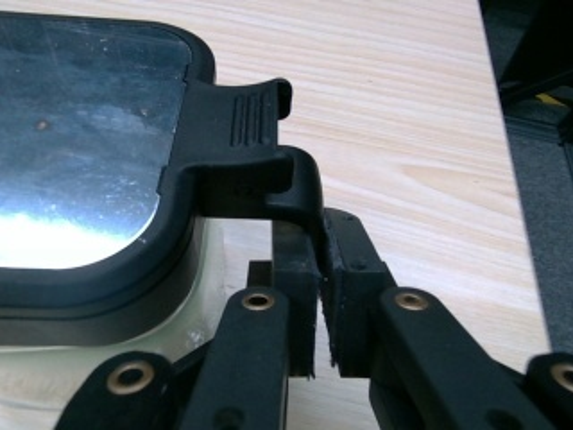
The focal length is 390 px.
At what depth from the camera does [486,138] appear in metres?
0.215

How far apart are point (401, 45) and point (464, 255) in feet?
0.539

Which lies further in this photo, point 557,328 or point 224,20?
point 557,328

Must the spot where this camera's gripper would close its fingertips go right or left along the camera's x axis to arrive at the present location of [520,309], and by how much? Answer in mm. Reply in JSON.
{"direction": "right", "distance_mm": 87}

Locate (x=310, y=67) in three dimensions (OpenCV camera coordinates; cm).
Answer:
(1.5, -9.2, 24.1)

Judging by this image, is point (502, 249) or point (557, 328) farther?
point (557, 328)

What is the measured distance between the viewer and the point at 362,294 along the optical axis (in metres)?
0.077

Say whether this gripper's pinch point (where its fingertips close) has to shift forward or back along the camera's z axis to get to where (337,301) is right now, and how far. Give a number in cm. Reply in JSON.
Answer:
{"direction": "back", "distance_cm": 3.4}

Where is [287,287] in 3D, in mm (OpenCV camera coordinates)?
(0, 14, 76)

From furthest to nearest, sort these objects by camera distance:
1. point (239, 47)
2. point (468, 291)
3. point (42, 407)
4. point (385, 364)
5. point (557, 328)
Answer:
point (557, 328)
point (239, 47)
point (468, 291)
point (42, 407)
point (385, 364)

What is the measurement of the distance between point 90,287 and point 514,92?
50.47 inches

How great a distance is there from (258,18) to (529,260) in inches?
8.80

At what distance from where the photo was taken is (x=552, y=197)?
107.3cm

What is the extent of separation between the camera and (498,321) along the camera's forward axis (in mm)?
152

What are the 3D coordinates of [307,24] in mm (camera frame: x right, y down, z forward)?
(14, -133, 271)

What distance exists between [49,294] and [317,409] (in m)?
0.093

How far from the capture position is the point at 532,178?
43.68 inches

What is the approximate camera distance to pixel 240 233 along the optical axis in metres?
0.165

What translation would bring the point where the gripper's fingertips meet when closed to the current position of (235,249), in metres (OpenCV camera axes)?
(-0.028, 0.006, 0.048)

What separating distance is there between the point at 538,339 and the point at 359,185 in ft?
0.311

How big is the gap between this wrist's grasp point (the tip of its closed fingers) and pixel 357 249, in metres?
0.029

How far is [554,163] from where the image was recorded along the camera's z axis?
3.781ft

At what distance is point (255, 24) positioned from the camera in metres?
0.265

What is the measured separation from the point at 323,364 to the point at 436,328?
0.080 meters

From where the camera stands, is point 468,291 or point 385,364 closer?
point 385,364

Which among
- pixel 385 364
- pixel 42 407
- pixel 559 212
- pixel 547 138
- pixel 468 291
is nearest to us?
pixel 385 364

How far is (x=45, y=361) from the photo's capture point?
11.7cm
